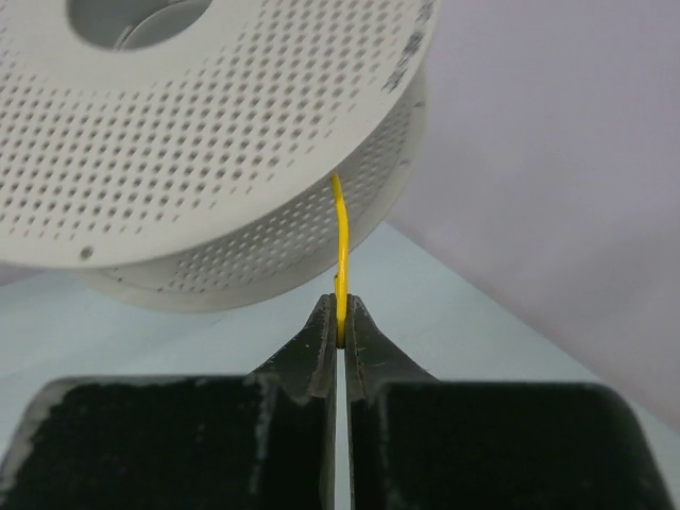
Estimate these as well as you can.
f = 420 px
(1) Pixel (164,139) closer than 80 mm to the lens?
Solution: No
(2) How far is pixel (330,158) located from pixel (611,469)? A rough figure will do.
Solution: 93 mm
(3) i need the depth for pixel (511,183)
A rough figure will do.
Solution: 590 mm
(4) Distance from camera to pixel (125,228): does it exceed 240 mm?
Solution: No
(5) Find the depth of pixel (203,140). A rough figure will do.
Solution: 116 mm
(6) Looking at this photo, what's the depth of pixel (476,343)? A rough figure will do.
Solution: 599 mm
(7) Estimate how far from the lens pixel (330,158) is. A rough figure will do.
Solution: 110 mm
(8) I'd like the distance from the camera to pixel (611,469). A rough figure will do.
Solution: 30 mm
